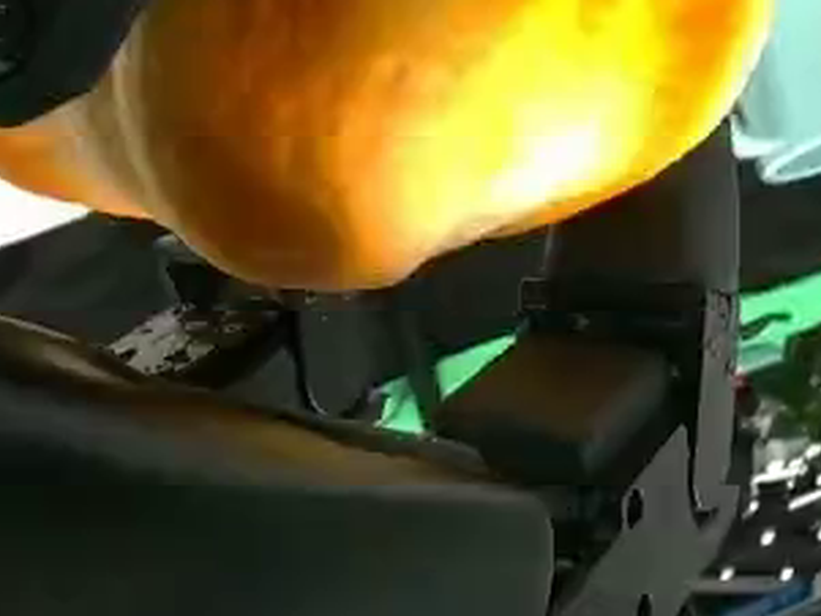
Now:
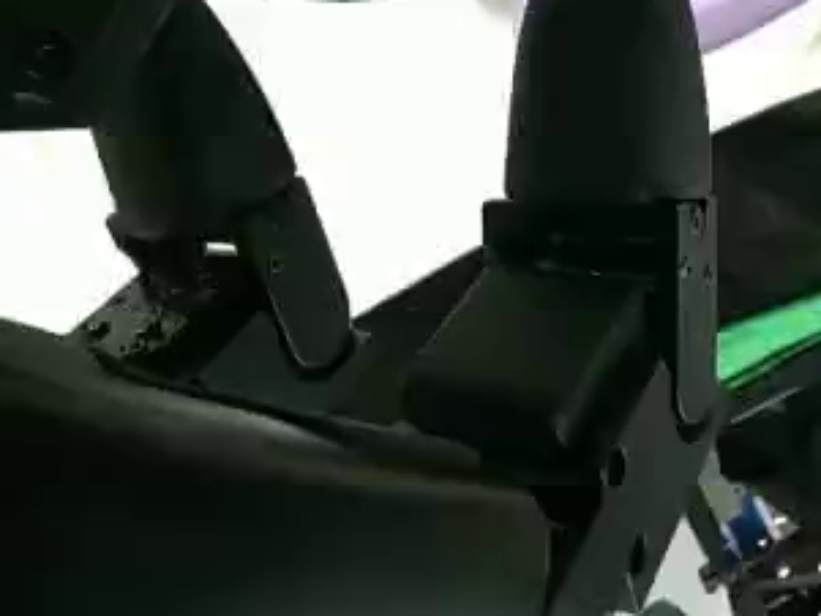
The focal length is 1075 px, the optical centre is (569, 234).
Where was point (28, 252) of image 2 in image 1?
out of view
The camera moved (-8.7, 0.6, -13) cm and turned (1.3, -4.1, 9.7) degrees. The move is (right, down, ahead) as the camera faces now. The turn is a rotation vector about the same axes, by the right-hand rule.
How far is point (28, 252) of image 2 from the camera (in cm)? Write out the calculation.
Match in image 1: out of view, so can't triangulate
Depth by eye ~ 34.7 cm
